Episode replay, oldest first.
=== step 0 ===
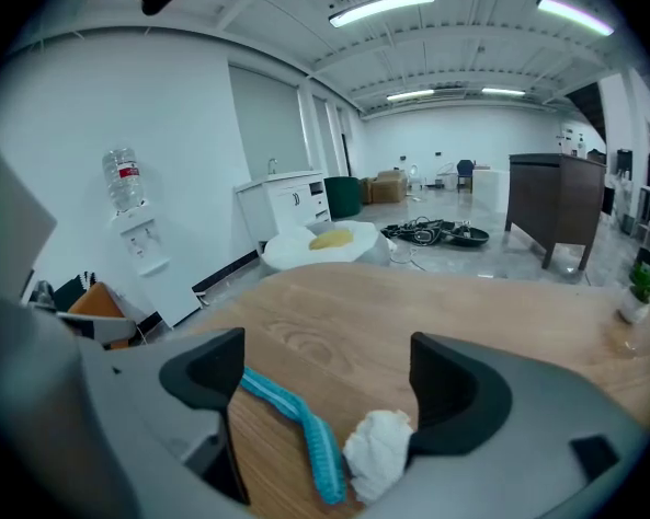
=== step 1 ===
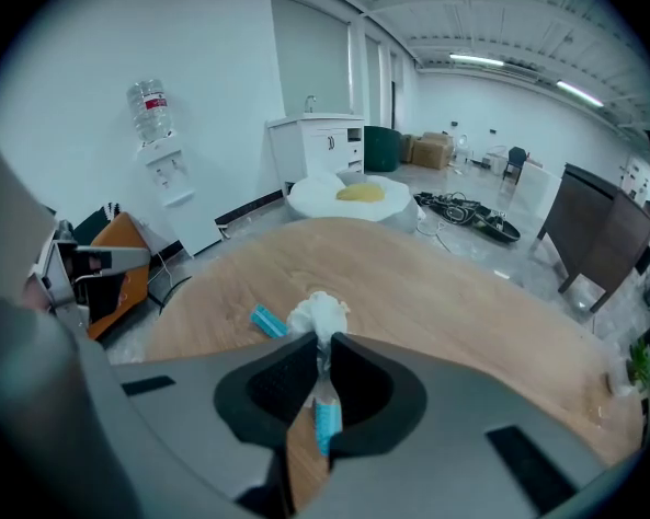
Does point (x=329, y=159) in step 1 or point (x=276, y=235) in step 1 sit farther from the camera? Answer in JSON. {"answer": "point (x=329, y=159) in step 1"}
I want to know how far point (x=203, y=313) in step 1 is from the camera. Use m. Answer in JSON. {"answer_m": 0.21}
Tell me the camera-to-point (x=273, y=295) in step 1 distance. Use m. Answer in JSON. {"answer_m": 0.23}
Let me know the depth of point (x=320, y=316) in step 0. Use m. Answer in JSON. {"answer_m": 0.24}
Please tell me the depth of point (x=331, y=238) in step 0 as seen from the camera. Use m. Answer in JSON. {"answer_m": 1.15}
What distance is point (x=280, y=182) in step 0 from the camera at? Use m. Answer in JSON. {"answer_m": 1.39}
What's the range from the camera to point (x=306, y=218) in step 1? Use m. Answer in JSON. {"answer_m": 0.90}
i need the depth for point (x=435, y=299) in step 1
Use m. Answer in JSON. {"answer_m": 0.19}
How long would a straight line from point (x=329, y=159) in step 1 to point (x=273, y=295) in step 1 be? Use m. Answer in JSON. {"answer_m": 1.57}
